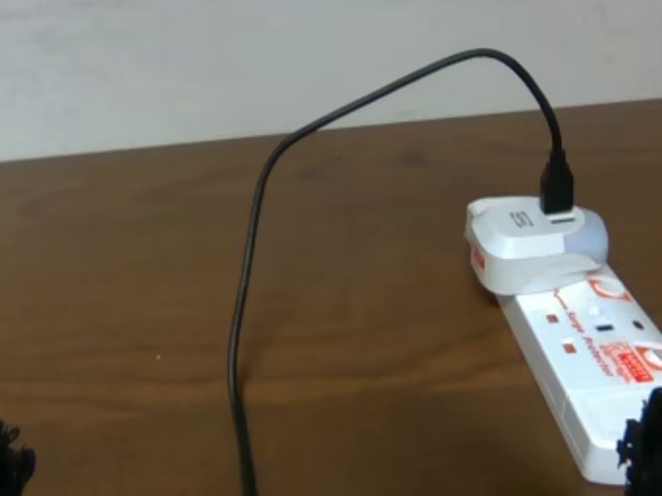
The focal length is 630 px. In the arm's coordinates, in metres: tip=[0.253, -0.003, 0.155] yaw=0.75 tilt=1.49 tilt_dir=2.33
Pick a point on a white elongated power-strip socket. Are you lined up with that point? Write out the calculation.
White elongated power-strip socket: at (605, 358)
Spot straight below the gripper: below the picture
Offset right in the picture: about 0.123 m
Offset up in the picture: about 0.160 m
Picture right, in the arm's axes = (cos(yaw), sin(yaw)) = (cos(0.75), sin(0.75)) = (0.732, 0.682)
Picture up, in the arm's axes = (-sin(yaw), cos(yaw)) = (-0.682, 0.732)
Move = offset right * picture right + offset up * picture up = 0.123 * (0.732, 0.682) + 0.160 * (-0.682, 0.732) = (-0.019, 0.201) m
New position = tip + move = (0.253, -0.003) + (-0.019, 0.201) = (0.234, 0.198) m
Distance to move = sqrt((-0.019)^2 + 0.201^2) = 0.202 m
Lined up (within 0.02 m)? 0.202 >= 0.02, so no
